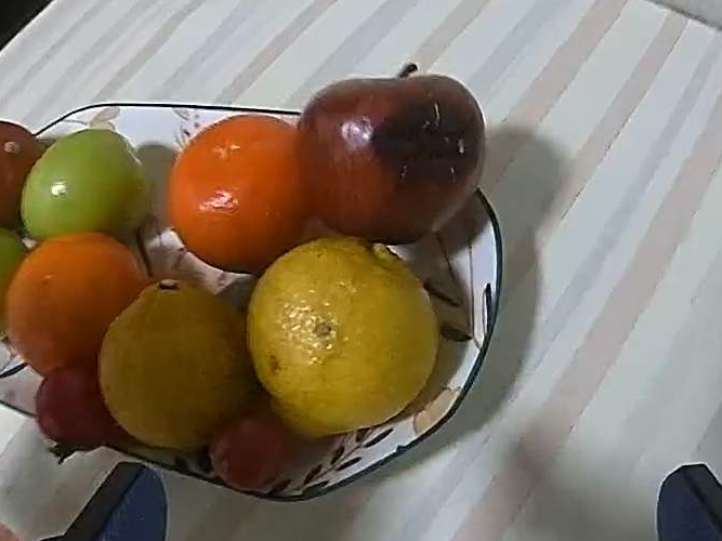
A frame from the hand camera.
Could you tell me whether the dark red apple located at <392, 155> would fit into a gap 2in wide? no
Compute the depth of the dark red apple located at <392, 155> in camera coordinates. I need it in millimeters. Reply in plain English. Seen from the camera, the dark red apple located at <392, 155> lies at a depth of 203mm.
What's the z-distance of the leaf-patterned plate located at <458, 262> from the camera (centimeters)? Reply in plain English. The leaf-patterned plate located at <458, 262> sits 25.3cm from the camera.
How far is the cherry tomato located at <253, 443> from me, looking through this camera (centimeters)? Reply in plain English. Along the camera's viewing axis, the cherry tomato located at <253, 443> is 20.7cm out.
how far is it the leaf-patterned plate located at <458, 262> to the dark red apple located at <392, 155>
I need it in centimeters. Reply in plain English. From the leaf-patterned plate located at <458, 262> to the dark red apple located at <392, 155> it is 6.3cm.
